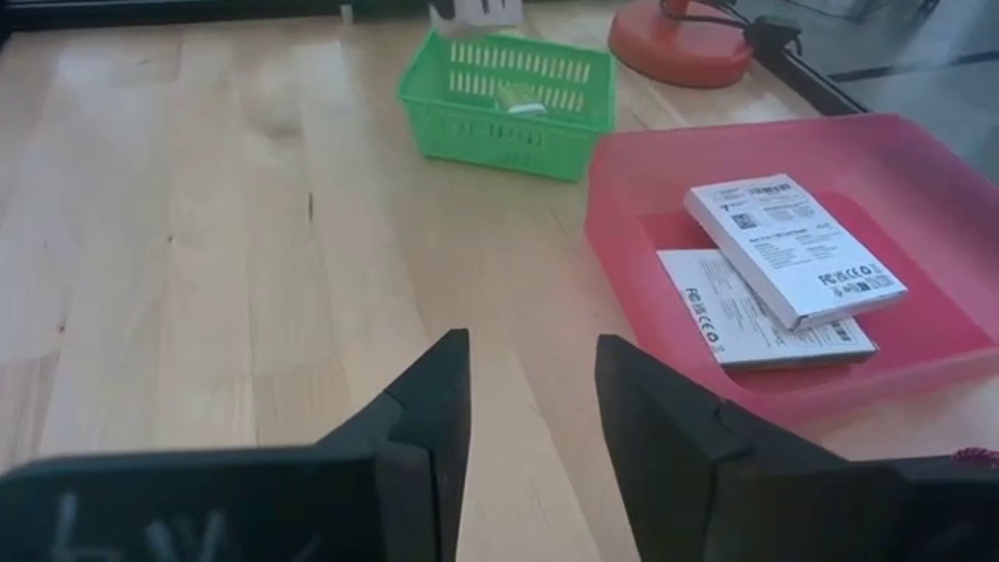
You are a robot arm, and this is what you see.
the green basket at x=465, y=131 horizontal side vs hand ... Left
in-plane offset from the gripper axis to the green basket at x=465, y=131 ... 3.4cm left; 2.8cm up
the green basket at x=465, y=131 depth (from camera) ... 36.2cm
